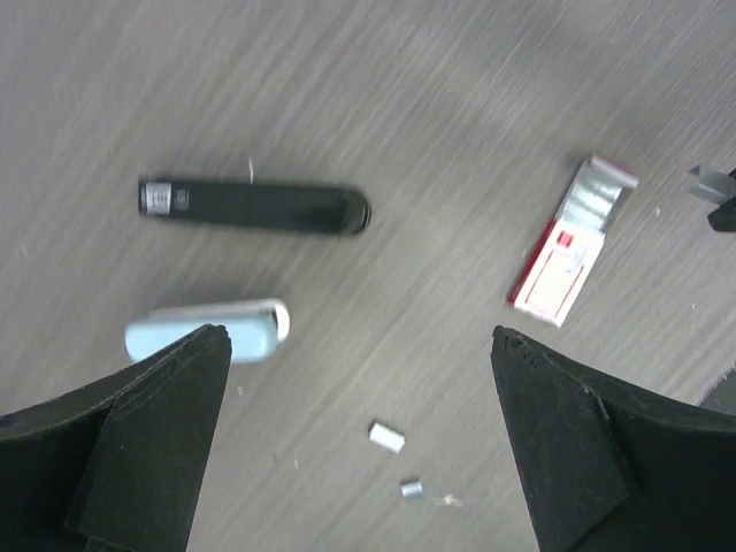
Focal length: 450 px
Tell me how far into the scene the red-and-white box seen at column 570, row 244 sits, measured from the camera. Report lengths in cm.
31.5 centimeters
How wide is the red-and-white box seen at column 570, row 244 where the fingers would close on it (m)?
0.041 meters
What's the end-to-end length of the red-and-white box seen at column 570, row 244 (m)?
0.116 meters
